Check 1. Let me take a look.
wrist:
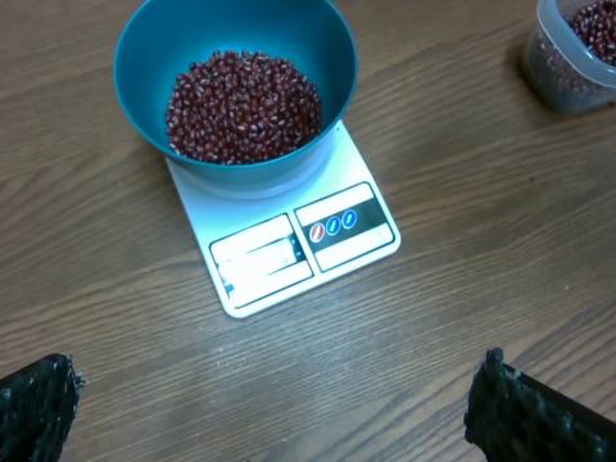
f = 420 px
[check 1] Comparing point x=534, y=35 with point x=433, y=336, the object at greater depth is point x=534, y=35.
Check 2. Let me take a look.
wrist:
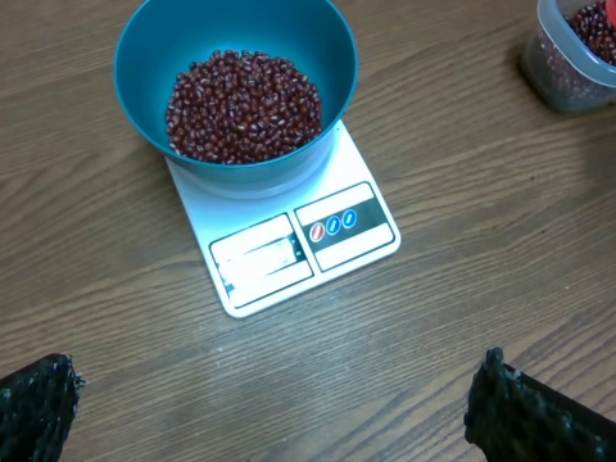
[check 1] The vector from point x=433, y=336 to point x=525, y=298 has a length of 86 millimeters.
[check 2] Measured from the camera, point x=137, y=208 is 347 millimeters away.
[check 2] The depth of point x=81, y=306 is 317 millimeters.
